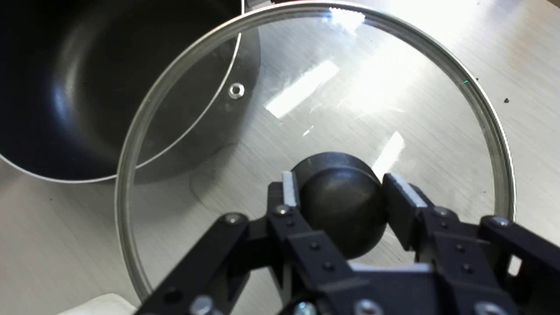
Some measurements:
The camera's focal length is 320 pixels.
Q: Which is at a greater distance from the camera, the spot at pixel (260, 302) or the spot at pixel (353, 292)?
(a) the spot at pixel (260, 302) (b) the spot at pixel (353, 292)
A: a
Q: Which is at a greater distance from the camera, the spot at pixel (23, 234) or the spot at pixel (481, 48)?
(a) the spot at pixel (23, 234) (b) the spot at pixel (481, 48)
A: a
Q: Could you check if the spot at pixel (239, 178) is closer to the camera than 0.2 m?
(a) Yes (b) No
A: b
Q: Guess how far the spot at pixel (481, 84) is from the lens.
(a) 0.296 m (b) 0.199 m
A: a
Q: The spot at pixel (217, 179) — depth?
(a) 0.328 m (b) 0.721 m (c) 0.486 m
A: a
